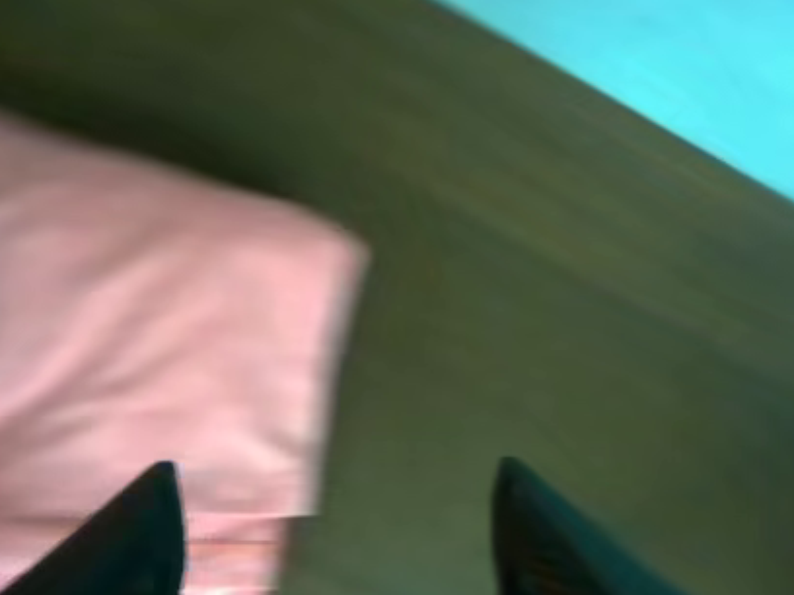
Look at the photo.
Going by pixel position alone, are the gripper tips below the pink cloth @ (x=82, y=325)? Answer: yes
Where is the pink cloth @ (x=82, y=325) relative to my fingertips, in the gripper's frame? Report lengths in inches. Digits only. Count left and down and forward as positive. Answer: [+4.5, +2.9, +6.6]
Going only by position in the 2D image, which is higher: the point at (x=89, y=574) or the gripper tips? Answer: the gripper tips
